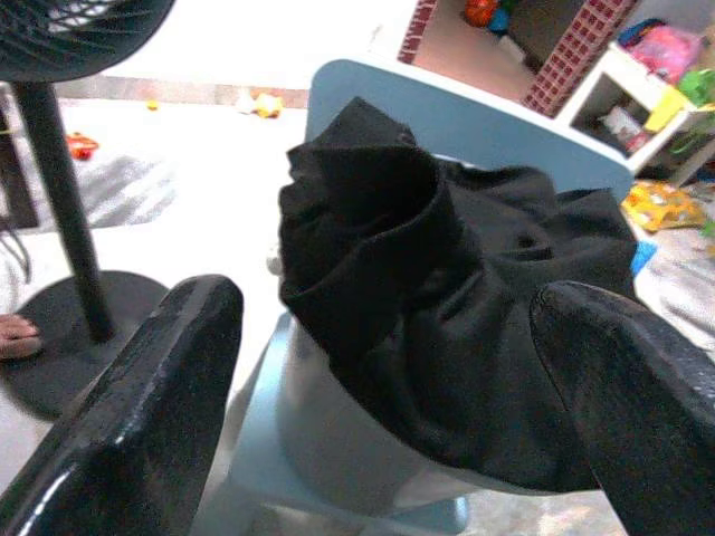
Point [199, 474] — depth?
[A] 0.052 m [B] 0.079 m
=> [B]
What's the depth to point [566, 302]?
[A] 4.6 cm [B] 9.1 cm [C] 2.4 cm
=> [B]
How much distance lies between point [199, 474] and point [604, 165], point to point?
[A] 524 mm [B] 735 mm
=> [A]
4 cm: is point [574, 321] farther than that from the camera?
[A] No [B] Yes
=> [B]
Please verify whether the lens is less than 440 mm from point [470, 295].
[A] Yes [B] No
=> [A]
